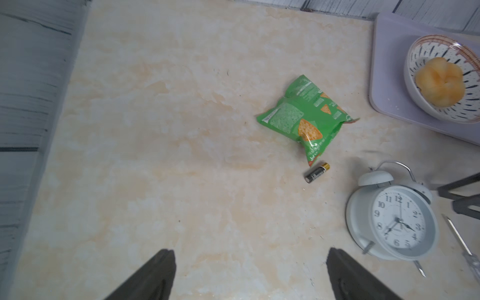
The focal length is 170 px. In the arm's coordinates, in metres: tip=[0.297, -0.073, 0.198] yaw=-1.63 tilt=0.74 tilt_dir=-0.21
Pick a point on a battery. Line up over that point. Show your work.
Battery: at (320, 169)
Going straight down, the gripper lands at: (230, 223)
Offset right in the image ≈ 0.158 m
Offset up in the image ≈ 0.084 m
Image right, in the arm's axes = (cos(yaw), sin(yaw)) = (cos(-1.63), sin(-1.63)) = (-0.059, -0.998)
Image up, in the arm's axes = (-sin(yaw), cos(yaw)) = (0.998, -0.059)
Move = offset right × image right + offset up × image up = 0.158 × (-0.059, -0.998) + 0.084 × (0.998, -0.059) = (0.075, -0.163) m
New position = tip + move = (0.297, -0.073) + (0.075, -0.163) = (0.372, -0.236) m
Length of the move = √(0.075² + (-0.163)²) = 0.179 m
Lined up before the move (within 0.02 m)? 0.179 ≥ 0.02, so no
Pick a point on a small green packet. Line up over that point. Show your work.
Small green packet: at (305, 117)
Going straight down, the gripper lands at: (230, 223)
Offset right in the image ≈ 0.117 m
Offset up in the image ≈ 0.155 m
Image right, in the arm's axes = (cos(yaw), sin(yaw)) = (cos(-1.63), sin(-1.63)) = (-0.059, -0.998)
Image up, in the arm's axes = (-sin(yaw), cos(yaw)) = (0.998, -0.059)
Move = offset right × image right + offset up × image up = 0.117 × (-0.059, -0.998) + 0.155 × (0.998, -0.059) = (0.148, -0.126) m
New position = tip + move = (0.297, -0.073) + (0.148, -0.126) = (0.445, -0.199) m
Length of the move = √(0.148² + (-0.126)²) = 0.194 m
Lined up before the move (within 0.02 m)? 0.194 ≥ 0.02, so no
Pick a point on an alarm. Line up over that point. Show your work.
Alarm: at (392, 225)
Going straight down, the gripper lands at: (230, 223)
Offset right in the image ≈ 0.242 m
Offset up in the image ≈ -0.003 m
Image right, in the arm's axes = (cos(yaw), sin(yaw)) = (cos(-1.63), sin(-1.63)) = (-0.059, -0.998)
Image up, in the arm's axes = (-sin(yaw), cos(yaw)) = (0.998, -0.059)
Move = offset right × image right + offset up × image up = 0.242 × (-0.059, -0.998) + (-0.003) × (0.998, -0.059) = (-0.017, -0.241) m
New position = tip + move = (0.297, -0.073) + (-0.017, -0.241) = (0.280, -0.314) m
Length of the move = √((-0.017)² + (-0.241)²) = 0.242 m
Lined up before the move (within 0.02 m)? 0.242 ≥ 0.02, so no
